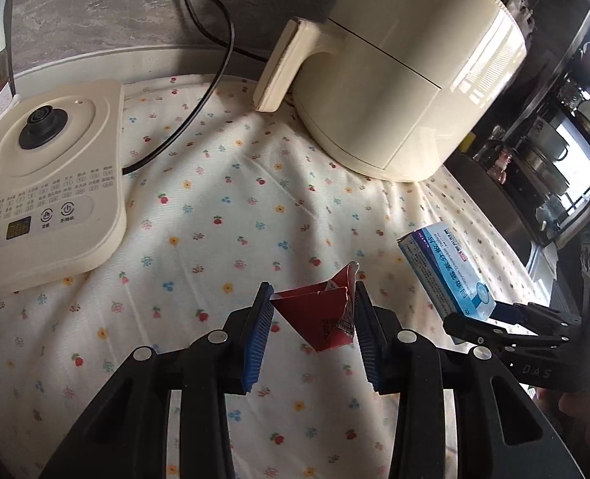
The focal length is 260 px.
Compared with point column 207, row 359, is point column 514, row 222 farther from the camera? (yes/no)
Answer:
yes
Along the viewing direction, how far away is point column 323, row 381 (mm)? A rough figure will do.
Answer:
145
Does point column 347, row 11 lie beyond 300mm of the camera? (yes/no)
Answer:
no
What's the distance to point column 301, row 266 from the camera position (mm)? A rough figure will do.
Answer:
185
